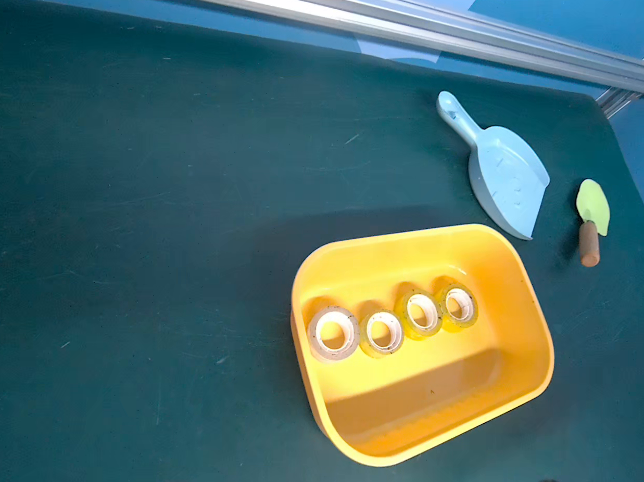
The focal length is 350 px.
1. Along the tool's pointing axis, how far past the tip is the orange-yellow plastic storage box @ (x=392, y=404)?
17.7 centimeters.
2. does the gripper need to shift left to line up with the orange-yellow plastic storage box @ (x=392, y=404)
No.
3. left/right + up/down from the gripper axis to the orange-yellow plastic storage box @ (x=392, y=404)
Right: 2.5 centimeters, down: 15.2 centimeters.
